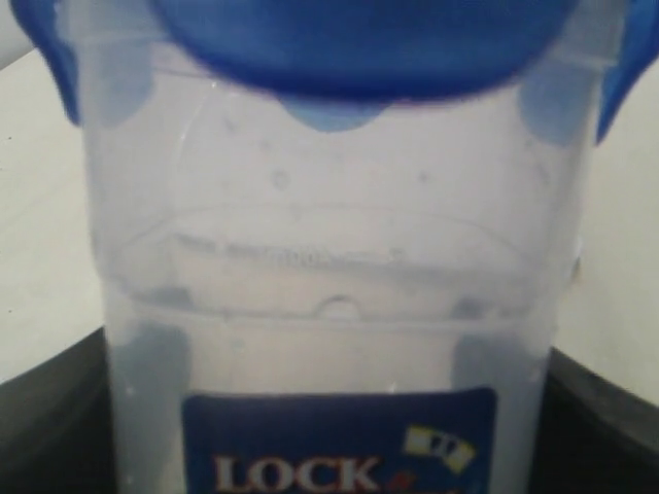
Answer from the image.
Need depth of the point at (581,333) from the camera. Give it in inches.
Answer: 8.3
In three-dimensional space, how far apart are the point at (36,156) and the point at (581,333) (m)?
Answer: 0.347
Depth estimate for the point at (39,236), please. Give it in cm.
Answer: 28.9
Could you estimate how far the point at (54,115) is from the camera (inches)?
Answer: 15.5
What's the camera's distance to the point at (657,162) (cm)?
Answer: 28.8
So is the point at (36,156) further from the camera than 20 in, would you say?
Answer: Nope
